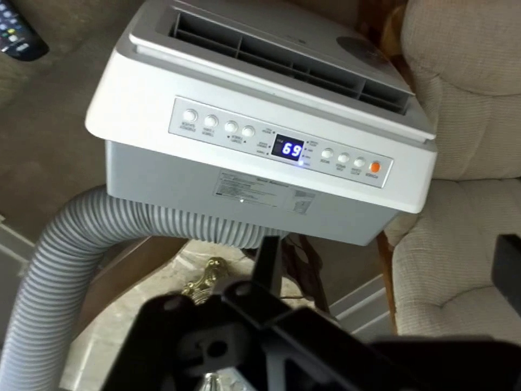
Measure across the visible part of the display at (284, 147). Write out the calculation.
Physical size ≈ 3.9 cm
Opposite edges: (274, 144), (301, 152)
Apparent size = √((301 − 274)² + (152 − 144)²) = 28 px
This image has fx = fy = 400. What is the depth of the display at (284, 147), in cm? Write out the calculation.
Depth = focal length × physical size ÷ apparent size = 400 × 3.9 ÷ 28 = 55.7 cm
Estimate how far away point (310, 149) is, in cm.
54.7
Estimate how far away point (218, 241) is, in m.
0.822
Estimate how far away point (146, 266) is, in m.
0.971
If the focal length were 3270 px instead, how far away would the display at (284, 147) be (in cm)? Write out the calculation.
Depth = focal length × physical size ÷ apparent size = 3270 × 3.9 ÷ 28 = 455.5 cm
